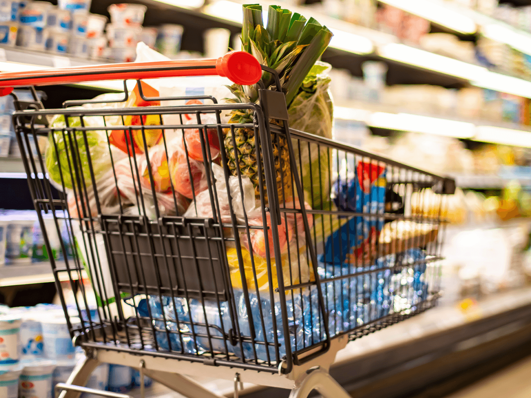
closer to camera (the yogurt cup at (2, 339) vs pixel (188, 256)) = Pixel (188, 256).
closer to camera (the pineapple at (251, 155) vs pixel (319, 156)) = The pineapple at (251, 155).
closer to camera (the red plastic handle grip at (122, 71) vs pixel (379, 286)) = The red plastic handle grip at (122, 71).
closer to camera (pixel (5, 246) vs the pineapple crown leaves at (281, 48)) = The pineapple crown leaves at (281, 48).
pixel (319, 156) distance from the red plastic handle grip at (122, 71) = 17.5 in.
